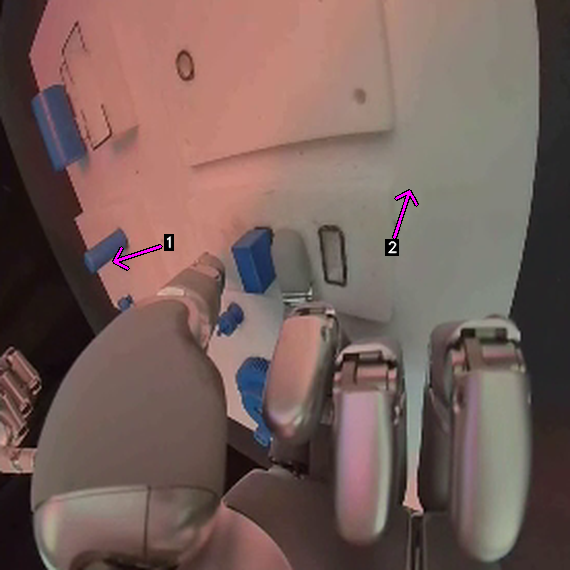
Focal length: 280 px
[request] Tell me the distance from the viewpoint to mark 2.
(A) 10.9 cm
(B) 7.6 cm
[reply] A
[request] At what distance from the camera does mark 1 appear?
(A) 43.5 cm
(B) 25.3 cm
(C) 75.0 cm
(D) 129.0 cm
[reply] B
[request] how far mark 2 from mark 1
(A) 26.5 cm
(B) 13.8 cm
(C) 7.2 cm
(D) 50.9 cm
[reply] A
